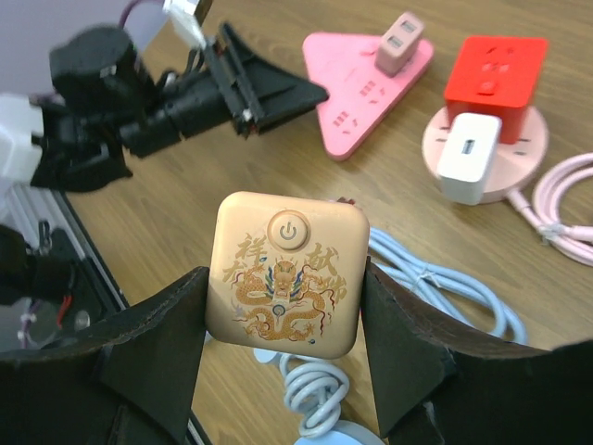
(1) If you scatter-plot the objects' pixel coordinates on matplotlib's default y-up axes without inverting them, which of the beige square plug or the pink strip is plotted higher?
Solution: the beige square plug
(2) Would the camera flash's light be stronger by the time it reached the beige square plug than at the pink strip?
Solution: yes
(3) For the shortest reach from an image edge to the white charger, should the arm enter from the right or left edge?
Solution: right
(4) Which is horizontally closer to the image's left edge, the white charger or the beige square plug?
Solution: the beige square plug
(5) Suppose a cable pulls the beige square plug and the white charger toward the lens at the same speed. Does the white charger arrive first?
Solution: no
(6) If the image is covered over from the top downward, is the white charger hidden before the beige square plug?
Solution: yes
